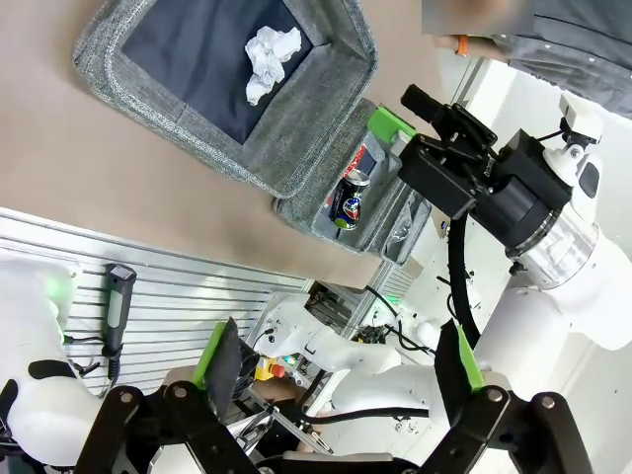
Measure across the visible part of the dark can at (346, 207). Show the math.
Actual size ~ 12.0 cm
Endpoints: (341, 228), (357, 170)
Size in the image = sqrt((357 - 341)**2 + (228 - 170)**2) = 60 px
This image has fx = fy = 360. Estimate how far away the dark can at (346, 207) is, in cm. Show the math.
Depth = focal length * actual size / size in the image = 360 * 12.0 / 60 = 72.0 cm
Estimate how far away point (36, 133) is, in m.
0.221
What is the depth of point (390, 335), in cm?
243.4
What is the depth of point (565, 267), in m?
0.263
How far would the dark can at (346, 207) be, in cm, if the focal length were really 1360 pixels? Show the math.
Depth = focal length * actual size / size in the image = 1360 * 12.0 / 60 = 272.0 cm
